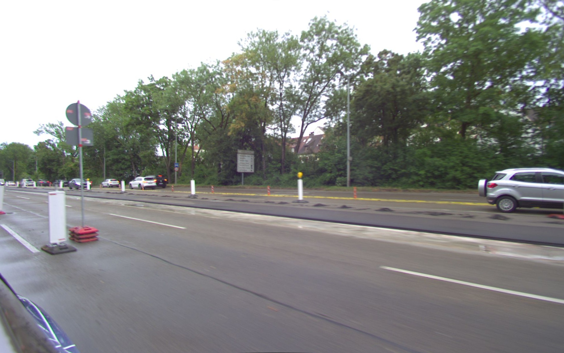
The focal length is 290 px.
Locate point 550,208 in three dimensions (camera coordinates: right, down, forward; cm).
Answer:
(946, 112, 1018)

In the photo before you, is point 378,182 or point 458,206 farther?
point 378,182

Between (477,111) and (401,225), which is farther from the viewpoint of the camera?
(477,111)

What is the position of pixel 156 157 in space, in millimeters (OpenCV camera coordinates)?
(-21579, -3157, 52068)

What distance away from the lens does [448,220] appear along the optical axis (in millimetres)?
9339

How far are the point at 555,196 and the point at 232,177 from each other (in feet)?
102

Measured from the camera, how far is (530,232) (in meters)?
7.33

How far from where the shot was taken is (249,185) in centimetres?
3550

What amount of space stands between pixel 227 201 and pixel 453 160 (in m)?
16.5

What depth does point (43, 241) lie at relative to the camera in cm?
757

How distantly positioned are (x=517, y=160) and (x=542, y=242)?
1651 centimetres

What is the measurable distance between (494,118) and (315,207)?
46.2 ft

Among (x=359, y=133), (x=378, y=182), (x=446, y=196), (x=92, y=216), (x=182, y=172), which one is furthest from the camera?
(x=182, y=172)

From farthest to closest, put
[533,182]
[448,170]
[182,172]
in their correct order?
[182,172], [448,170], [533,182]

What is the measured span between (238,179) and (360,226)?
2872 centimetres

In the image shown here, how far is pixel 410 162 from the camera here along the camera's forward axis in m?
22.7

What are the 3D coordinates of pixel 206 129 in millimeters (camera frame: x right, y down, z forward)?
(-9292, -5842, 38445)

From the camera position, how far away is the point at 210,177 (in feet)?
146

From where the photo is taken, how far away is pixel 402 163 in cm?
2315

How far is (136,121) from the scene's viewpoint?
43.7 meters

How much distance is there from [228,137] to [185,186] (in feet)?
50.6

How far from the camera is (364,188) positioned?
1001 inches

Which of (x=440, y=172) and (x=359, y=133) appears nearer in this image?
(x=440, y=172)
